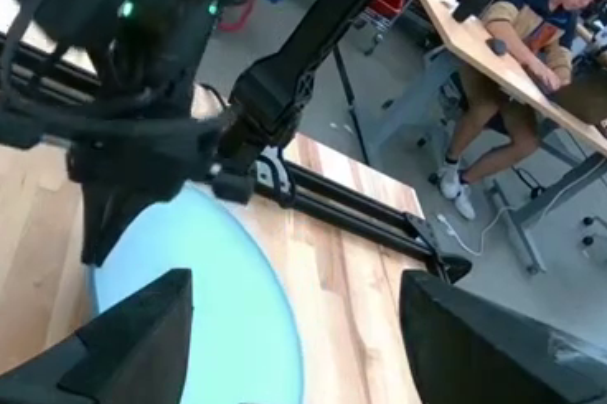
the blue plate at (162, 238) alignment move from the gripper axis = left: 89 millimeters, down: 158 millimeters
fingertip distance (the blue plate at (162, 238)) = 396 millimeters
